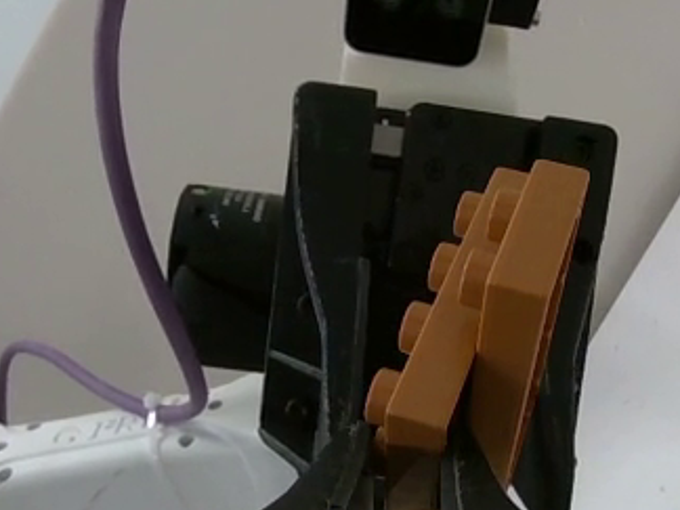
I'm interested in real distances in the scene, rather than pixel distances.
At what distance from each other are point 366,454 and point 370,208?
113 millimetres

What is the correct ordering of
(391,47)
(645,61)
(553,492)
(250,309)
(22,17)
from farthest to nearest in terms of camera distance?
1. (22,17)
2. (645,61)
3. (250,309)
4. (391,47)
5. (553,492)

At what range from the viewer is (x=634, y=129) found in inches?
30.56

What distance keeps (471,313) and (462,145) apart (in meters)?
0.11

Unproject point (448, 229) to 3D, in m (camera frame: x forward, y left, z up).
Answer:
(0.231, -0.031, 0.007)

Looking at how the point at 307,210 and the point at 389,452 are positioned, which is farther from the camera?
the point at 307,210

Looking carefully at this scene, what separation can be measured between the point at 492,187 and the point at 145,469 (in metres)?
0.26

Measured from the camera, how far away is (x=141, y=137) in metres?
0.72

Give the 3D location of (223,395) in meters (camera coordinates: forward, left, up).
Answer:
(0.372, 0.051, -0.063)

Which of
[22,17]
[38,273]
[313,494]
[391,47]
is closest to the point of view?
[313,494]

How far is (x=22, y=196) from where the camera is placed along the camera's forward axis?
0.71 metres

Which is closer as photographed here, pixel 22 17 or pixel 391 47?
pixel 391 47

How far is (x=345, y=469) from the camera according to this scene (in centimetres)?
11.7

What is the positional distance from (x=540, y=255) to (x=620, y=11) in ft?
2.34

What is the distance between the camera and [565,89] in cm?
76.5

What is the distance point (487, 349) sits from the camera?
0.13m

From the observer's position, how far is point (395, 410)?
124 mm

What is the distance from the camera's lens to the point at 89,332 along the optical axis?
2.364 ft

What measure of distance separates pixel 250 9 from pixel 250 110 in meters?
0.08

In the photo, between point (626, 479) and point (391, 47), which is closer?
point (391, 47)

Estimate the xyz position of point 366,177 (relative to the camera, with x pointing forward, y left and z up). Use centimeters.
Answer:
(22.8, -0.8, 2.1)

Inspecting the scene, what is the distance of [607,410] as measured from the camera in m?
0.68

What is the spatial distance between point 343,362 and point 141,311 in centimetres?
56.4
